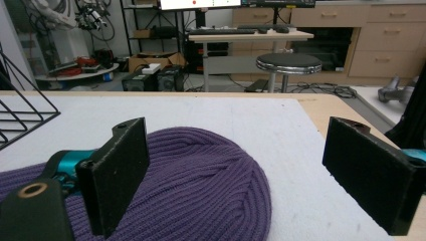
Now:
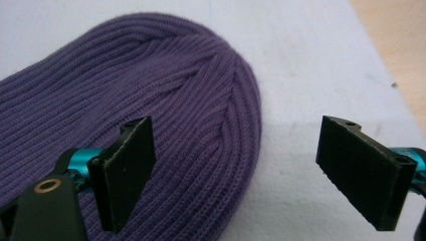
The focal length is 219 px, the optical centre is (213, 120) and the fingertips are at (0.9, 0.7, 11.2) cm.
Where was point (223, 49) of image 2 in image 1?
[245, 156]
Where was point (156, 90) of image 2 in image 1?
[198, 173]
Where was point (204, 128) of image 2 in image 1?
[231, 201]
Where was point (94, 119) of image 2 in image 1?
[150, 185]
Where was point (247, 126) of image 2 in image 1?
[262, 204]
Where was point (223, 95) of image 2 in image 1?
[245, 183]
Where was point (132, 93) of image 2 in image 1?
[181, 172]
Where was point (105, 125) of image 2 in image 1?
[160, 188]
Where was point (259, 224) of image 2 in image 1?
out of view
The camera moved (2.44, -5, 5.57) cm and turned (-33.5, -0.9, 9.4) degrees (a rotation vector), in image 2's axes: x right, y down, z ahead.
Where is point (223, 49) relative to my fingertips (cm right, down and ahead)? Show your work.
In image 1: (245, 156)
Lens distortion: small
With the camera's turn undone = (245, 156) rotated by (33.5, 0.9, -9.4) degrees = (246, 15)
Disparity in y = 15 - 49 = -34 px
Pixels from centre = 15 - 120 = -105 px
Depth = (focal length * move down - pixels from centre * move ahead) / disparity = (219 * (-5) - (-105) * 5.57) / (-34) = (-1095 - (-584.85)) / (-34) = -510.15 / (-34) = 15.0 cm
Right of the camera = (x - centre x) * depth / focal length = (223 - 213) * 15.0 / 219 = 0.7 cm
Down from the camera = (y - centre y) * depth / focal length = (49 - 120) * 15.0 / 219 = -4.9 cm
Offset = (right, down, depth) - fingertips = (0.7, -4.9, 15.0) - (0.9, 0.7, 11.2) = (-0.2, -5.6, 3.8) cm
Between the fingers? no
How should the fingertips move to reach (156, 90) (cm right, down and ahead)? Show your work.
In image 1: (198, 173)
Lens distortion: small
With the camera's turn undone = (198, 173) rotated by (33.5, 0.9, -9.4) degrees = (199, 43)
Disparity in y = 43 - 90 = -47 px
Pixels from centre = 43 - 120 = -77 px
Depth = (focal length * move down - pixels from centre * move ahead) / disparity = (219 * (-5) - (-77) * 5.57) / (-47) = (-1095 - (-428.89)) / (-47) = -666.11 / (-47) = 14.2 cm
Right of the camera = (x - centre x) * depth / focal length = (156 - 213) * 14.2 / 219 = -3.7 cm
Down from the camera = (y - centre y) * depth / focal length = (90 - 120) * 14.2 / 219 = -1.9 cm
Offset = (right, down, depth) - fingertips = (-3.7, -1.9, 14.2) - (0.9, 0.7, 11.2) = (-4.6, -2.6, 3.0) cm
Between the fingers? no
